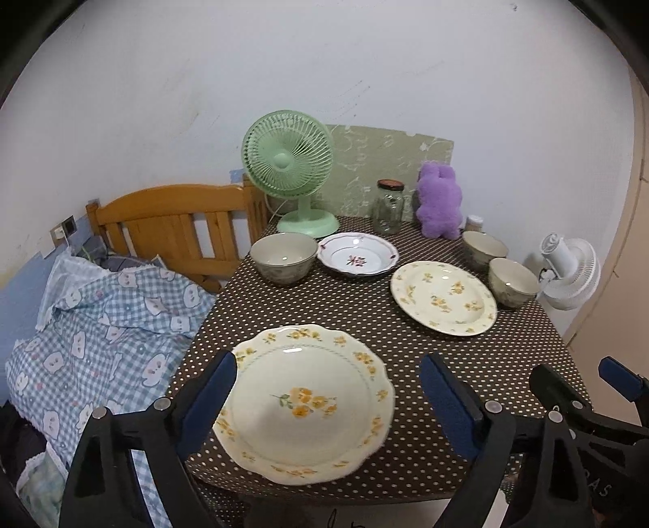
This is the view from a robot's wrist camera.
How far away does the scalloped cream floral plate at x=304, y=399 sit from the point where this was shot? Use cm. Use a full sentence.
The picture puts the scalloped cream floral plate at x=304, y=399 at a depth of 28.0 cm.
So how far is the scalloped cream floral plate at x=304, y=399 from point x=142, y=343? Use cm. Use a full sentence.
The direct distance between the scalloped cream floral plate at x=304, y=399 and point x=142, y=343 works out to 54.6 cm.
In terms of distance from the camera, does point x=465, y=452 exceed point x=406, y=95? Answer yes or no.
No
Could you estimate how far point x=219, y=149 is from the camera? Use cm. Use a full sentence.
By my estimate, point x=219, y=149 is 64.7 cm from the camera.
From the camera's point of view, which is nearer: point x=142, y=343 or point x=351, y=296? Use a full sentence.
In this photo, of point x=142, y=343 and point x=351, y=296, the one closer to the camera is point x=351, y=296.
